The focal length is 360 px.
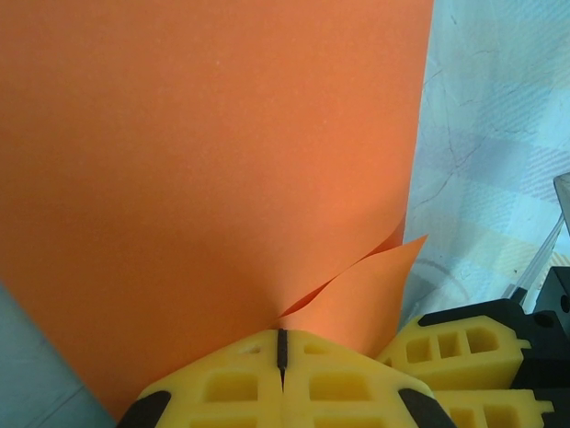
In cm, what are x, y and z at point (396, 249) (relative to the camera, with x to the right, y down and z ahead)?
(3.9, 1.3, 12.8)

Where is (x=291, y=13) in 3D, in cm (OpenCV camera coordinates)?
(0.1, -3.5, 6.2)

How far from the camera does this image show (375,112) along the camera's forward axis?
0.091 meters

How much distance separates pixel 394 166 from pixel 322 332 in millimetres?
54

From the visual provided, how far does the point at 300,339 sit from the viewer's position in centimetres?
8.3

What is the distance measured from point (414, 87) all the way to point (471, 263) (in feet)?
0.528

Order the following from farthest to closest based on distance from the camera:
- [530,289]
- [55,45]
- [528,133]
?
[530,289], [528,133], [55,45]

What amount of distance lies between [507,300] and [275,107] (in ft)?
0.431

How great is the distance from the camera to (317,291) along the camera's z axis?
0.099 m

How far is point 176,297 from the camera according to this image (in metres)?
0.065

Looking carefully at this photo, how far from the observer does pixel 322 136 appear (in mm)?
79

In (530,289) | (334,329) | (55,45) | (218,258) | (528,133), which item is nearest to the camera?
(55,45)

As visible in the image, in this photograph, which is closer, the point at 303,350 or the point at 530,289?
the point at 303,350

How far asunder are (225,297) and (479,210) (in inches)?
6.69

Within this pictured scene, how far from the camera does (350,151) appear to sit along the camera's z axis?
0.088 meters

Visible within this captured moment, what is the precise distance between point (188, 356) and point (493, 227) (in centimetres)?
22.4

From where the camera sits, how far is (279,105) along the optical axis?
0.067 metres

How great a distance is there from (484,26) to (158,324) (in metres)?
0.136

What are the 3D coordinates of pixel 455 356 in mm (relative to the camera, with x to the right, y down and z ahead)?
(65, 54, 136)

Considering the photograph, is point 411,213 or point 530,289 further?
point 530,289

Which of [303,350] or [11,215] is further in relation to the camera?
[303,350]

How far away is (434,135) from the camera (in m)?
0.122

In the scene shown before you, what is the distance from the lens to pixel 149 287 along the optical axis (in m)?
0.060
